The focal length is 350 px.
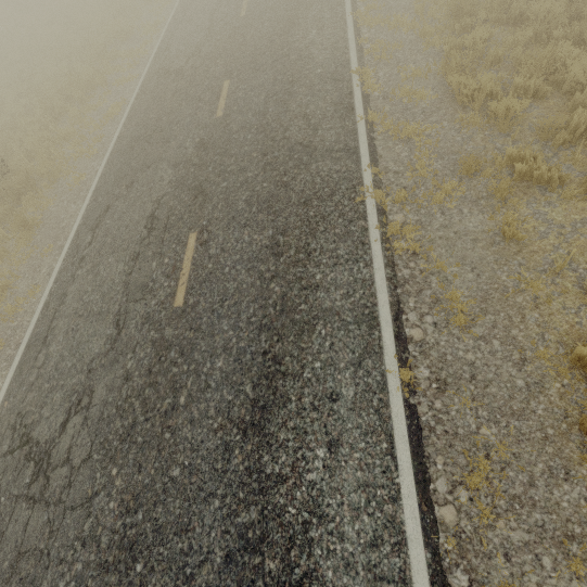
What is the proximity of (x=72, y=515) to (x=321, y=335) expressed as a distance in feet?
14.4

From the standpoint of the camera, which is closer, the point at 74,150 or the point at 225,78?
the point at 225,78

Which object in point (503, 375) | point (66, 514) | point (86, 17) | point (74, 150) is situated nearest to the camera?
point (503, 375)

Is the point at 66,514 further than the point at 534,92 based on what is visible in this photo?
No

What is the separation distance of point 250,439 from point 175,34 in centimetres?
1551

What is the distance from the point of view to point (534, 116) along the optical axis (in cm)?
671

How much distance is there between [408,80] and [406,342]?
22.3 feet

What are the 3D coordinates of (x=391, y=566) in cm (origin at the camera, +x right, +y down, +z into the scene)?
(107, 300, 358)

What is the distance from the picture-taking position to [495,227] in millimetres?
5648

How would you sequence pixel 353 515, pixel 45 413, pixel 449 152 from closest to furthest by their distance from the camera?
pixel 353 515 → pixel 45 413 → pixel 449 152

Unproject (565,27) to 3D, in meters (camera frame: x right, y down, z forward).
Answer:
(5.85, -5.66, 7.54)

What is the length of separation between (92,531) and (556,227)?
319 inches

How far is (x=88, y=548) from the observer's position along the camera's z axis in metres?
4.58

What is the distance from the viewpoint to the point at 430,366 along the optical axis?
15.6 feet

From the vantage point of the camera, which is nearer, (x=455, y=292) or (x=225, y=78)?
(x=455, y=292)

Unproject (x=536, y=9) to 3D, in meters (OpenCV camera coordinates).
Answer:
(5.44, -6.30, 7.90)

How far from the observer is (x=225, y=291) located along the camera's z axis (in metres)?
6.29

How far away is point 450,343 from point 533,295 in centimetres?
138

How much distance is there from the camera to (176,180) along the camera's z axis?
28.3 feet

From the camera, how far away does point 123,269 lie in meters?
7.48

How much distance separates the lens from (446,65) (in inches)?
322

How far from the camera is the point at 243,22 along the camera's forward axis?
1246cm

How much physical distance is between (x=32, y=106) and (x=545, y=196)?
1828cm
